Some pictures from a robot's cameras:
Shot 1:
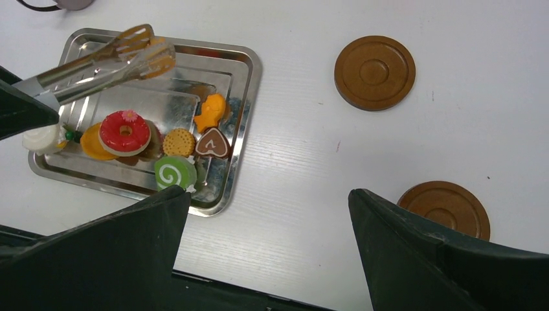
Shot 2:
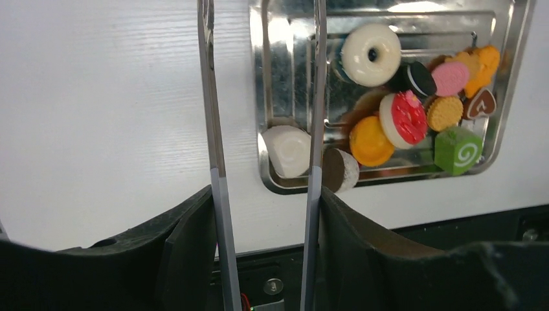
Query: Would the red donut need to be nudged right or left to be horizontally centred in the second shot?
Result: left
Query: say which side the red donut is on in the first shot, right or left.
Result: left
